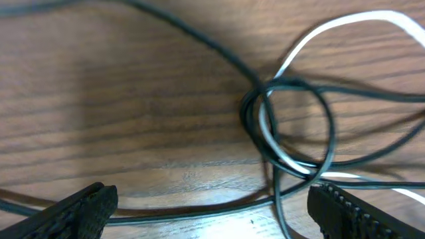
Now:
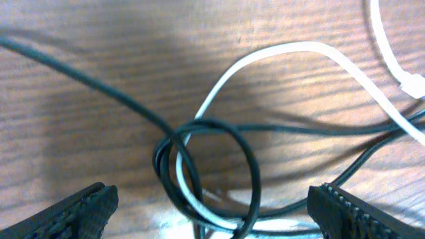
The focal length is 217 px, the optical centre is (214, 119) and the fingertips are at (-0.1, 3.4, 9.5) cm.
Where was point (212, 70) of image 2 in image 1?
[292, 31]
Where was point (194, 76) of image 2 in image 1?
[276, 34]
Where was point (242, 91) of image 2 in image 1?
[318, 51]
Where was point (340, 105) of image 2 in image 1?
[406, 69]
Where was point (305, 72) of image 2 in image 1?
[373, 37]
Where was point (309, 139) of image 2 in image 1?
[374, 103]
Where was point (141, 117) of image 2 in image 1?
[233, 69]
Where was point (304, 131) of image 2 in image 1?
[371, 95]
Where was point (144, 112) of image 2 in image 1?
[237, 64]
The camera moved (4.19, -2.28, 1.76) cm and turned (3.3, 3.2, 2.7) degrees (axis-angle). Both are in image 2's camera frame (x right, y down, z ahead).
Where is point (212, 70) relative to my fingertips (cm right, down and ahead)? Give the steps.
Same point in image 1: (292, 31)
Lens distortion: small
Corrected for the turn = (292, 31) rotated by (-3.3, -3.2, -2.7) degrees = (273, 43)
Disparity in x = 273 - 212 = 61 px
Pixels from centre = 273 - 214 = 59 px
Depth = (focal length * move right - pixels from centre * move ahead) / disparity = (217 * 4.19 - 59 * 1.76) / 61 = (909.23 - 103.84) / 61 = 805.39 / 61 = 13.2 cm
Right of the camera = (x - centre x) * depth / focal length = (212 - 214) * 13.2 / 217 = -0.1 cm
Down from the camera = (y - centre y) * depth / focal length = (70 - 119) * 13.2 / 217 = -3.0 cm
From the fingertips = (right, down, depth) - fingertips = (-0.1, -3.0, 13.2) - (-0.1, 3.4, 9.5) = (0.0, -6.4, 3.7) cm
Between the fingers? no
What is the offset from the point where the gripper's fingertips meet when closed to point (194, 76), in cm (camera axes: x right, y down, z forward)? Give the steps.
Same point in image 1: (276, 34)
Lens distortion: small
Corrected for the turn = (276, 34) rotated by (-3.3, -3.2, -2.7) degrees = (258, 47)
Disparity in x = 258 - 194 = 64 px
Pixels from centre = 258 - 214 = 44 px
Depth = (focal length * move right - pixels from centre * move ahead) / disparity = (217 * 4.19 - 44 * 1.76) / 64 = (909.23 - 77.44) / 64 = 831.79 / 64 = 13.0 cm
Right of the camera = (x - centre x) * depth / focal length = (194 - 214) * 13.0 / 217 = -1.2 cm
Down from the camera = (y - centre y) * depth / focal length = (76 - 119) * 13.0 / 217 = -2.6 cm
From the fingertips = (right, down, depth) - fingertips = (-1.2, -2.6, 13.0) - (-0.1, 3.4, 9.5) = (-1.1, -6.0, 3.5) cm
Between the fingers? no
